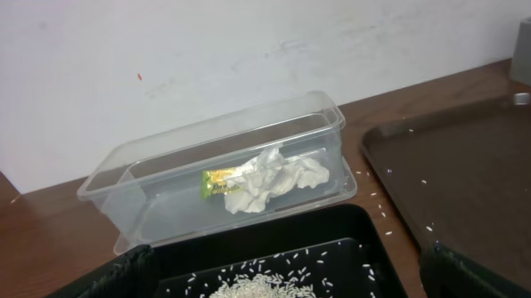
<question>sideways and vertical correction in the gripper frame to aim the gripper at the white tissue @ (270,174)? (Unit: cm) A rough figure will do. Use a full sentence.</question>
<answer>The sideways and vertical offset from the gripper's axis to the white tissue @ (270,174) is 2 cm to the left and 10 cm down.</answer>
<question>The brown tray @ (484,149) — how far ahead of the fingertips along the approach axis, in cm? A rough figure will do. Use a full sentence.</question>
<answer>Projected onto the approach axis, the distance from the fingertips to the brown tray @ (484,149) comes to 28 cm.</answer>
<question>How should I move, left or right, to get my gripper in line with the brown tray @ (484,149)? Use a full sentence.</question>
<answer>The brown tray @ (484,149) is positioned to the gripper's right.</answer>
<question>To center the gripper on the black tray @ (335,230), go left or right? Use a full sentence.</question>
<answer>In the photo, the black tray @ (335,230) is found to the right of the gripper.</answer>
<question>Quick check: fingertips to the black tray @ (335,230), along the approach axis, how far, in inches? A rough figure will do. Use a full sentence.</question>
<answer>The gripper's remaining advance to be level with the black tray @ (335,230) is 7 in.</answer>
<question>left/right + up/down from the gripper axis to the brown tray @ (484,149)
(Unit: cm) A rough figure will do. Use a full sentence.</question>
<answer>The sideways and vertical offset from the gripper's axis to the brown tray @ (484,149) is 26 cm to the right and 9 cm down.</answer>
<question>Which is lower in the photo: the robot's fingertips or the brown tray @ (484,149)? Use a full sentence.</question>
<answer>The robot's fingertips are lower in the photo.</answer>
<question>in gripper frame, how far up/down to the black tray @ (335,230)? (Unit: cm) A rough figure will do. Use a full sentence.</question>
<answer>For the arm to point straight at the black tray @ (335,230), its up/down shift in the tool frame is 13 cm down.</answer>
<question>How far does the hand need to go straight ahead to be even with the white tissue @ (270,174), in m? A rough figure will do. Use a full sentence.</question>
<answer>The axial distance from the jaws to the white tissue @ (270,174) is 0.24 m.</answer>
